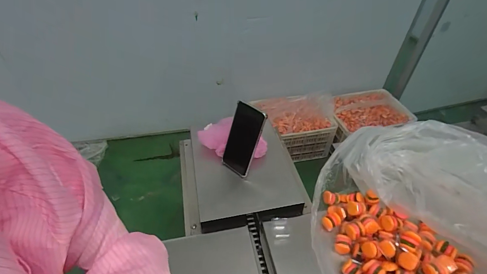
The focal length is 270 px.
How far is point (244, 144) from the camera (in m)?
0.615
